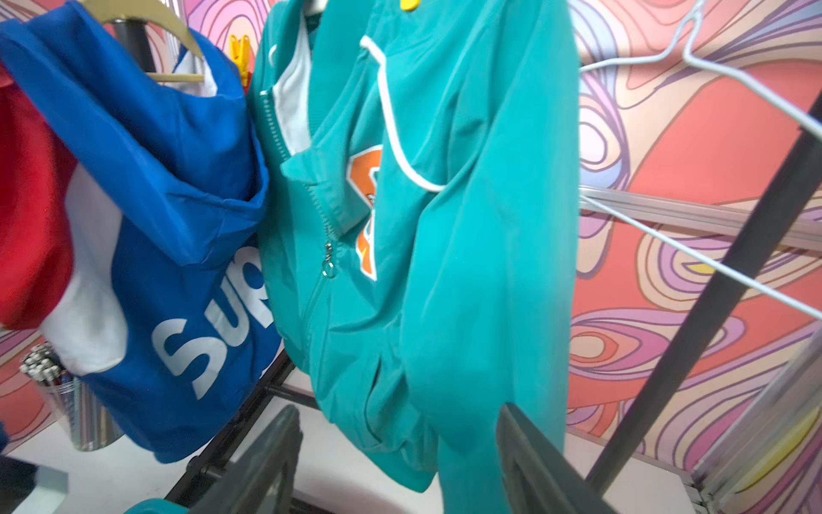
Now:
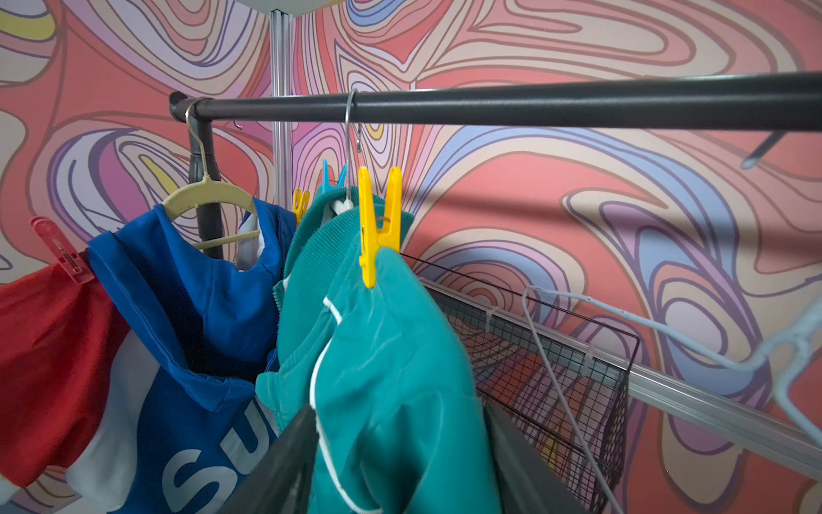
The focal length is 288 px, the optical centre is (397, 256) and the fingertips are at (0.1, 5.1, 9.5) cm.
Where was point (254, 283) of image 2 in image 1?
[224, 113]
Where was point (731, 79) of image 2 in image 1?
out of view
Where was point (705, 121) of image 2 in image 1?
out of view
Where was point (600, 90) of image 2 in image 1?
out of view
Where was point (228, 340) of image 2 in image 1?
[208, 174]
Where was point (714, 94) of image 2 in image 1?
out of view
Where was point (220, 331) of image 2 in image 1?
[197, 161]
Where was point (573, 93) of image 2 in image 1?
out of view
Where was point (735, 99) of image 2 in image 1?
out of view
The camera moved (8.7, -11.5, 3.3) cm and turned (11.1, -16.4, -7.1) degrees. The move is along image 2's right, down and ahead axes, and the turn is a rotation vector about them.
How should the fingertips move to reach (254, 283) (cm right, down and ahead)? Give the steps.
In image 1: (224, 113)
Lens distortion: small, but non-square pixels can throw off triangulation
Depth ≈ 30.4 cm
Right of the camera ≈ -15.1 cm
Down from the camera ≈ 2.7 cm
From the fingertips = (right, down, depth) − fingertips = (-15.1, 2.7, 30.4) − (0.1, 5.1, 9.5) = (-15.2, -2.4, 20.9) cm
Is that point where the fingertips would close? no
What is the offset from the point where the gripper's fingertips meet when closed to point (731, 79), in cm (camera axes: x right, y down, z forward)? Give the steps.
In image 1: out of view, so can't triangulate
Depth ≈ 11.0 cm
Right of the camera ≈ 12.8 cm
Down from the camera ≈ -6.3 cm
From the fingertips = (right, down, depth) − fingertips = (12.8, -6.3, 11.0) − (0.1, 5.1, 9.5) = (12.7, -11.4, 1.5) cm
Is that point where the fingertips would close? no
